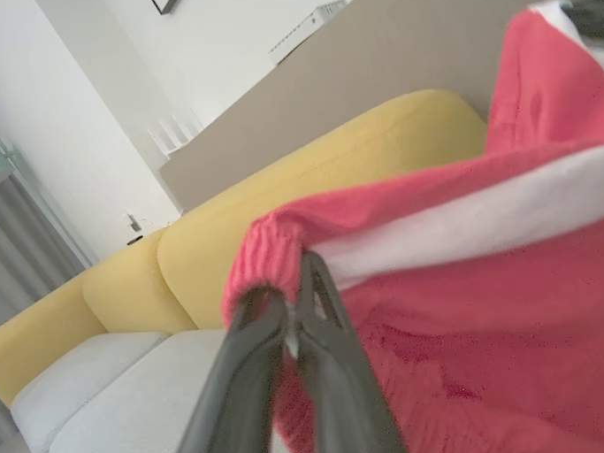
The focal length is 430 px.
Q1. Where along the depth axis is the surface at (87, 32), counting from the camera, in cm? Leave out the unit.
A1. 181.1

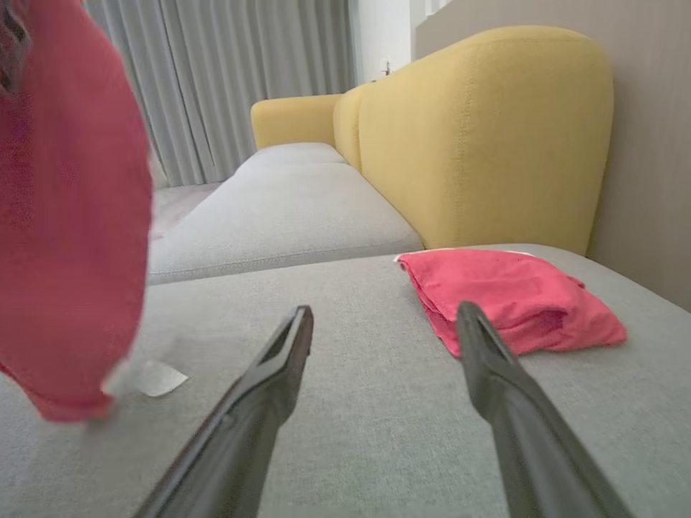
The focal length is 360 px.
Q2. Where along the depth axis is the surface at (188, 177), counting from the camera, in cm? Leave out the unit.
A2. 373.4

